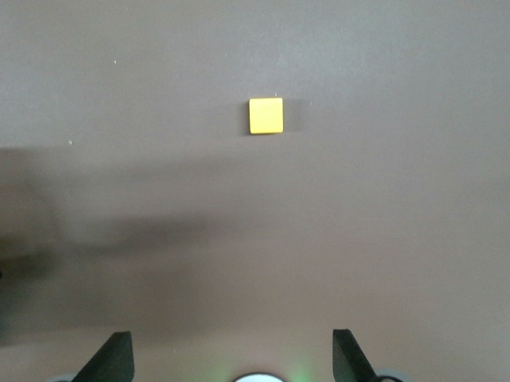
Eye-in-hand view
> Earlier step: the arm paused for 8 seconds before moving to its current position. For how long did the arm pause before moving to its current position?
The arm paused for 8 seconds.
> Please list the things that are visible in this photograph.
A yellow cube on a plain greyish-brown surface, two black gripper fingers and part of a rounded white object at the bottom edge are visible.
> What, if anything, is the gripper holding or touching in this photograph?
Nothing
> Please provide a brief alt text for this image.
Yellow cube on a plain surface, seen from above
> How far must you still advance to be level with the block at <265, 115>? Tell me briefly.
The block at <265, 115> is 15.4 inches ahead.
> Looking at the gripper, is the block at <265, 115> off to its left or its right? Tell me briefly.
Hmm, right.
